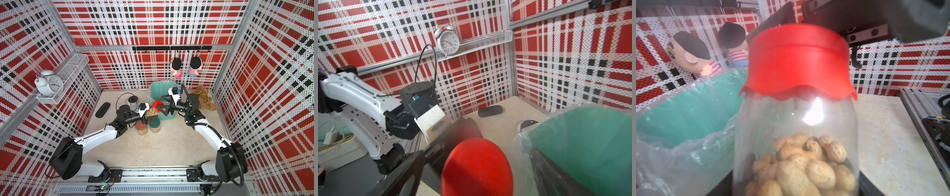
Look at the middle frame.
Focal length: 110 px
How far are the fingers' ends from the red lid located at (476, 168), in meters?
It's 0.007 m.

